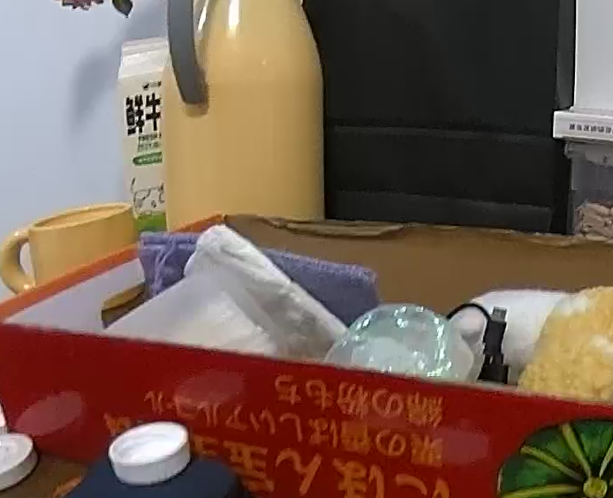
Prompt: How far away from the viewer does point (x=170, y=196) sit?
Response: 54.7 centimetres.

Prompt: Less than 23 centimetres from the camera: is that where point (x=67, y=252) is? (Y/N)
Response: N.

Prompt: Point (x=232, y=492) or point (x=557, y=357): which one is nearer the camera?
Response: Point (x=232, y=492).

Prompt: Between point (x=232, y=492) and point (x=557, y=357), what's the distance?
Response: 14.0 centimetres.

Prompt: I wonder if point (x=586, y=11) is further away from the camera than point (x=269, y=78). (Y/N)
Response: Y.

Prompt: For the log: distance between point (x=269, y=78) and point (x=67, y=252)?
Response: 20.4 centimetres.

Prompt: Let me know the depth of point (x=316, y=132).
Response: 54.6 centimetres.

